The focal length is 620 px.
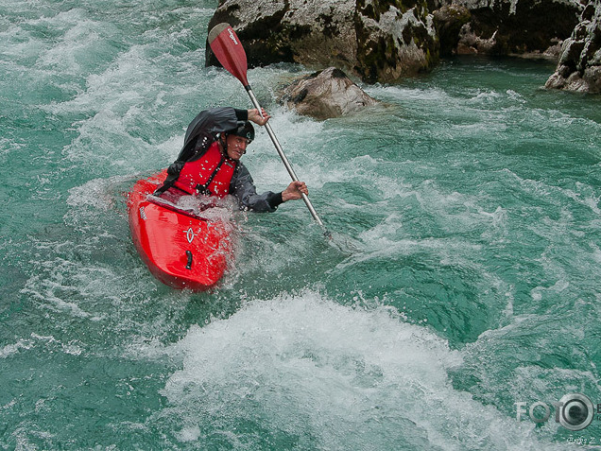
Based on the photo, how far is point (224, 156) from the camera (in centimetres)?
501

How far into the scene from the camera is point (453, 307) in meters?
4.32

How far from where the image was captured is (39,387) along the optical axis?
3702 mm

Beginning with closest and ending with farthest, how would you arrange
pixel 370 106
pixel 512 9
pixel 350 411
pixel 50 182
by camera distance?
1. pixel 350 411
2. pixel 50 182
3. pixel 370 106
4. pixel 512 9

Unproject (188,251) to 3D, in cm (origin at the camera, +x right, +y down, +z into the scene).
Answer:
(-81, 19, 452)

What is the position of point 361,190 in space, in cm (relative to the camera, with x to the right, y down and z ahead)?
(61, -35, 614)

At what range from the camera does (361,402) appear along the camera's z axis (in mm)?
3571

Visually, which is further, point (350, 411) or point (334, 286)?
point (334, 286)

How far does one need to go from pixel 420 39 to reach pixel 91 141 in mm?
5523

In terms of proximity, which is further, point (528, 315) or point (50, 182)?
point (50, 182)

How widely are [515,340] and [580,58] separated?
6069mm

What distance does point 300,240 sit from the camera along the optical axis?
5244mm

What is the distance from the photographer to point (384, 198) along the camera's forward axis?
5.95 m

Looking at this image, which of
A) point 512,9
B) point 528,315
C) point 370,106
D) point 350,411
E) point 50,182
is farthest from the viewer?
point 512,9

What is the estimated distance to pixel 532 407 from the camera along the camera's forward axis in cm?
344

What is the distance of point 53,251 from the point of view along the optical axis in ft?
16.6

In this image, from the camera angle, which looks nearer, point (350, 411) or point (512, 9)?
point (350, 411)

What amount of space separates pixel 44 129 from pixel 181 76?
2625 mm

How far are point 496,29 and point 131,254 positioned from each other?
8443 millimetres

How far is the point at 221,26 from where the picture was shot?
6422 mm

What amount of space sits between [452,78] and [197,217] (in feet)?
19.9

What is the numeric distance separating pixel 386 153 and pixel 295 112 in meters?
1.73

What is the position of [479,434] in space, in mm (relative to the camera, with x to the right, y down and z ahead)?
(963, 1123, 3300)
